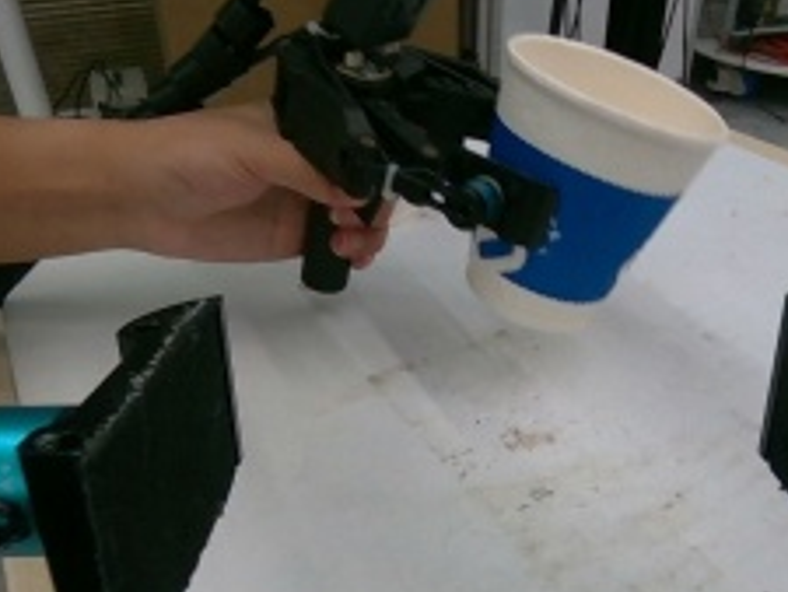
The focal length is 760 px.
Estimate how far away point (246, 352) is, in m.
0.36
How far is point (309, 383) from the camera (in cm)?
34.0
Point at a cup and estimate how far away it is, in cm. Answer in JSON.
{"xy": [604, 131], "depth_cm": 24.7}
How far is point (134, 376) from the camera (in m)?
0.08
